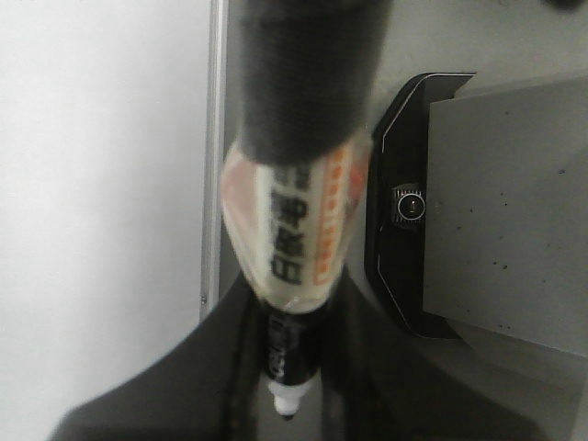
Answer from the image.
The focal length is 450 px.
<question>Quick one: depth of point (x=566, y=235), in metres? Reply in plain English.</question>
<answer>The camera sees point (x=566, y=235) at a depth of 0.492 metres.</answer>
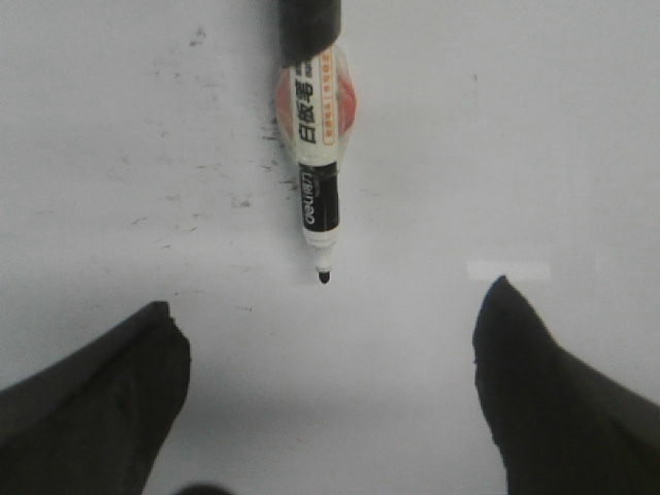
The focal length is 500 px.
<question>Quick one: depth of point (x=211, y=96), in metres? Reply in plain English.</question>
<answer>The camera sees point (x=211, y=96) at a depth of 0.192 metres.</answer>
